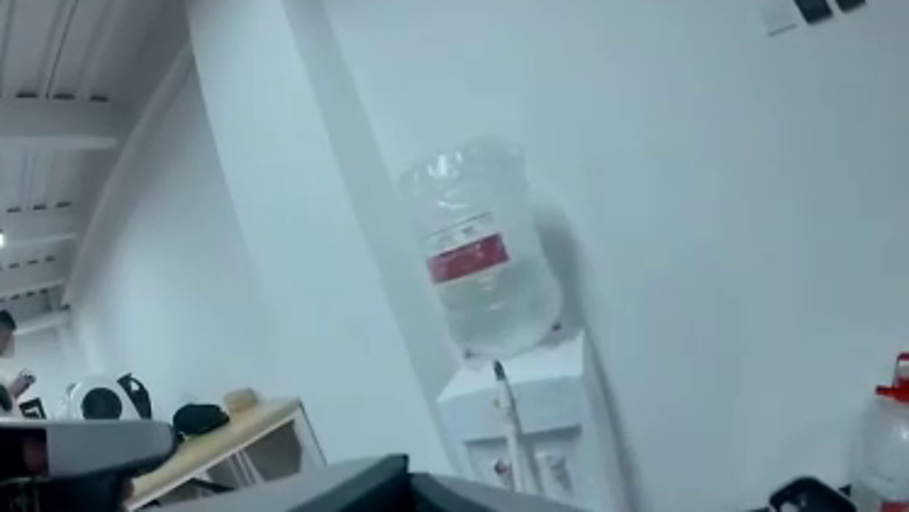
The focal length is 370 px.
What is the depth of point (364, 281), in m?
1.02
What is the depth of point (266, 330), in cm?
178.0
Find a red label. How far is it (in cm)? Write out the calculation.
Position in the image: (483, 254)
Edge pixels: (432, 272), (503, 246)
Span in the image = √((503 − 432)² + (272 − 246)²) = 76 px
Physical span ≈ 15.2 cm
Distance from the camera = focal length × physical span ÷ span in the image = 370 × 15.2 ÷ 76 = 74.0 cm
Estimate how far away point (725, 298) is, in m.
0.76
